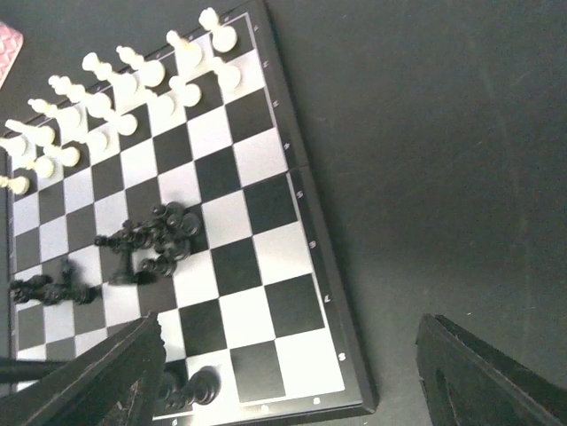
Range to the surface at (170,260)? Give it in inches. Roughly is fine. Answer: About 9 inches.
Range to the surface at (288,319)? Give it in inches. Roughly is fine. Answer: About 8 inches.
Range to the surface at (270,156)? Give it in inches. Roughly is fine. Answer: About 9 inches.
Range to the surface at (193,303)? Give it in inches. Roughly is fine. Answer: About 9 inches.
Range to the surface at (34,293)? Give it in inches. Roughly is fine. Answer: About 10 inches.
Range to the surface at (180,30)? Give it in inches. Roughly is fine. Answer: About 11 inches.
